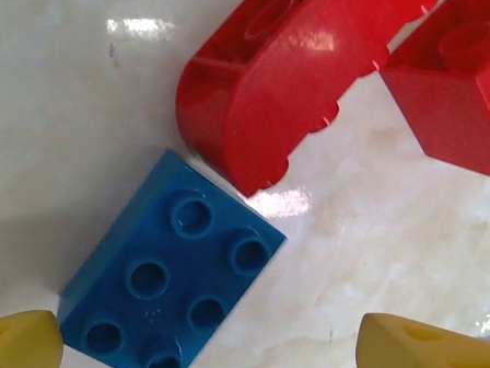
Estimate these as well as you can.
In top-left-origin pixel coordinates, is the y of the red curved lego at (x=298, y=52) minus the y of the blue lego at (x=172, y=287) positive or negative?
Negative.
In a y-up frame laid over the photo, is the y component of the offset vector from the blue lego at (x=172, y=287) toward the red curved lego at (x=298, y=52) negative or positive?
Positive.
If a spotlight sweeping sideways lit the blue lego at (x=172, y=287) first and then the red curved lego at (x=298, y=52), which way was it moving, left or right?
Right.
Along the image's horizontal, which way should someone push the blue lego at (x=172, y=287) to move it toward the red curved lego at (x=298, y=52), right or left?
Right.
